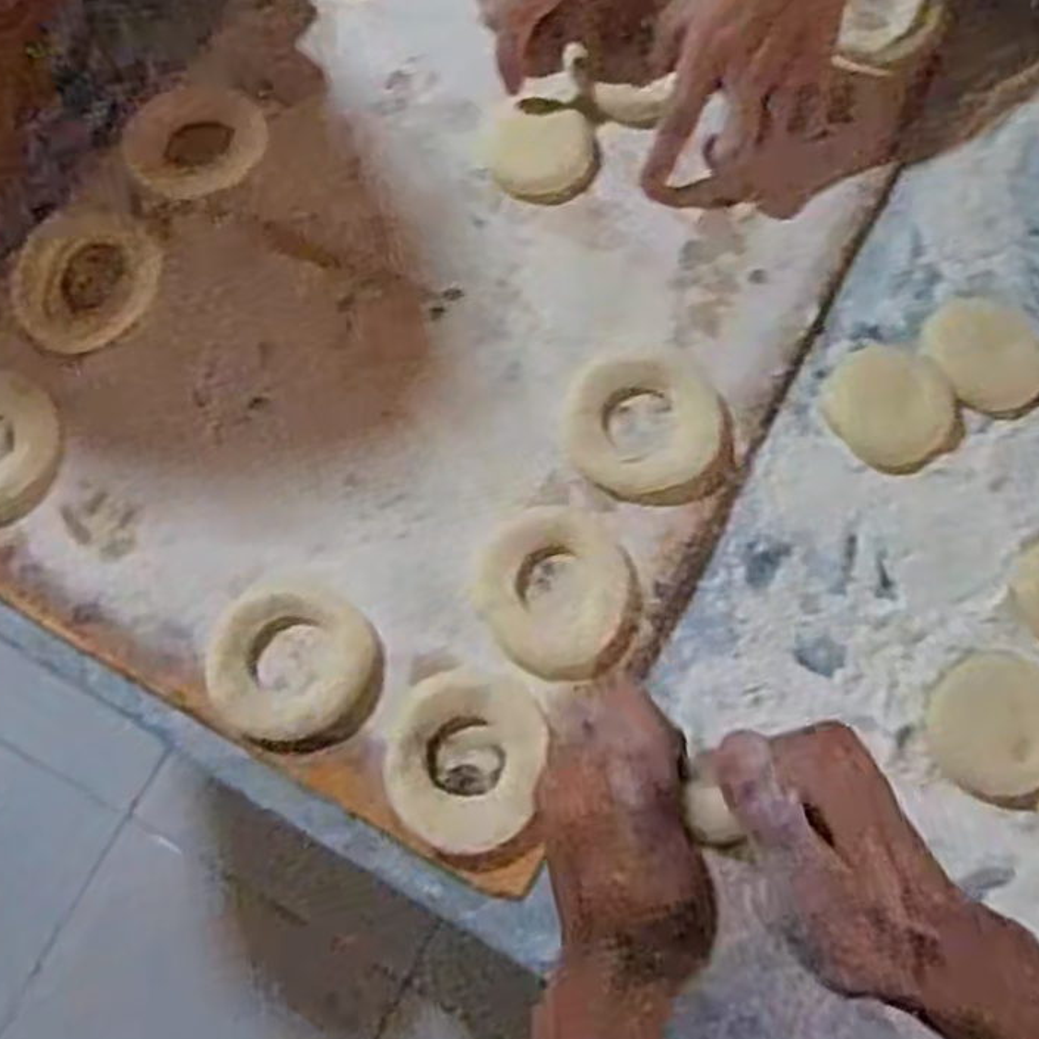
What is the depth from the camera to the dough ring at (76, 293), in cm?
62.1
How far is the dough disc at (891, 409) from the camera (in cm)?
58.7
